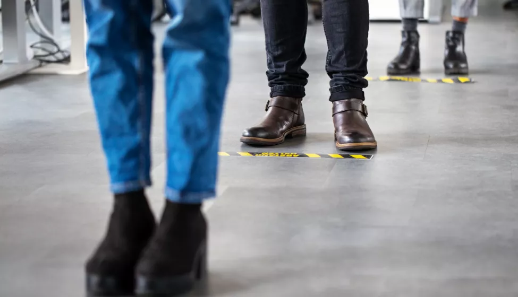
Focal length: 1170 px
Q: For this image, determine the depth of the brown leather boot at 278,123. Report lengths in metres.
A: approximately 4.48 metres
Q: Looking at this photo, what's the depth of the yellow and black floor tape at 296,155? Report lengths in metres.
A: approximately 4.35 metres
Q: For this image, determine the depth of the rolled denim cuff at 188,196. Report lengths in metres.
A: approximately 3.08 metres
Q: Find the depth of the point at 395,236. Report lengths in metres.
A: approximately 3.46 metres
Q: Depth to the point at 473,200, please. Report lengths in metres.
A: approximately 3.78 metres
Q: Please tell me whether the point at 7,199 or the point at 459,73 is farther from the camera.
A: the point at 459,73
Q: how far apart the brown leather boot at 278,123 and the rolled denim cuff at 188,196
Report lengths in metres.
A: approximately 1.45 metres
